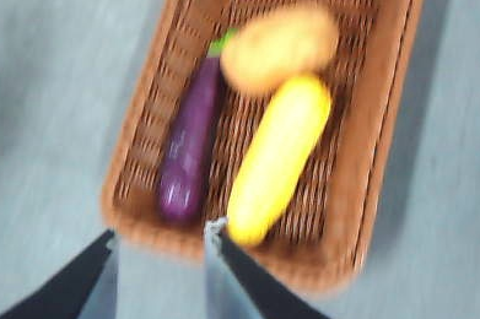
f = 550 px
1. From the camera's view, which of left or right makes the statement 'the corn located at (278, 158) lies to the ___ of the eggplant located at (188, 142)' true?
right
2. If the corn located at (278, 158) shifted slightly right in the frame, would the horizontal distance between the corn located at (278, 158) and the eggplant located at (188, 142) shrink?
no
